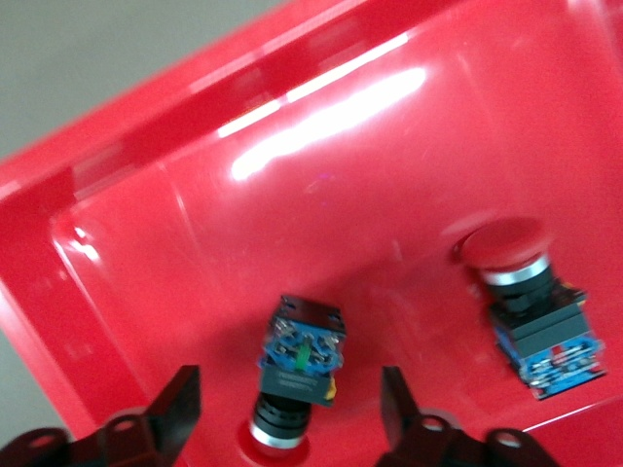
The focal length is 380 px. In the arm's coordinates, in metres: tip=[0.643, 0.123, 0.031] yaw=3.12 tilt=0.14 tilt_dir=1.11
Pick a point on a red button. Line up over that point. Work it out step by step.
Red button: at (298, 374)
Spot straight below the gripper: (290, 380)
Gap right in the image ≈ 0.004 m
Gap up in the image ≈ 0.004 m
Image right, in the arm's axes = (cos(yaw), sin(yaw)) = (cos(3.12), sin(3.12)) = (-1.000, 0.022)
Image up, in the arm's axes = (-sin(yaw), cos(yaw)) = (-0.022, -1.000)
Move = gap right × image right + gap up × image up = 0.004 × (-1.000, 0.022) + 0.004 × (-0.022, -1.000) = (-0.004, -0.004) m
New position = tip + move = (0.643, 0.123) + (-0.004, -0.004) = (0.639, 0.119) m
Distance to move = √((-0.004)² + (-0.004)²) = 0.006 m
Lined up before the move (within 0.02 m)? 0.006 < 0.02, so yes
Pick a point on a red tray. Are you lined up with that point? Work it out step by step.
Red tray: at (116, 195)
Spot straight below the gripper: (290, 380)
Gap right in the image ≈ -0.090 m
Gap up in the image ≈ 0.079 m
Image right, in the arm's axes = (cos(yaw), sin(yaw)) = (cos(3.12), sin(3.12)) = (-1.000, 0.022)
Image up, in the arm's axes = (-sin(yaw), cos(yaw)) = (-0.022, -1.000)
Move = gap right × image right + gap up × image up = -0.090 × (-1.000, 0.022) + 0.079 × (-0.022, -1.000) = (0.088, -0.081) m
New position = tip + move = (0.643, 0.123) + (0.088, -0.081) = (0.731, 0.042) m
Distance to move = √(0.088² + (-0.081)²) = 0.120 m
Lined up (within 0.02 m)? 0.120 ≥ 0.02, so no
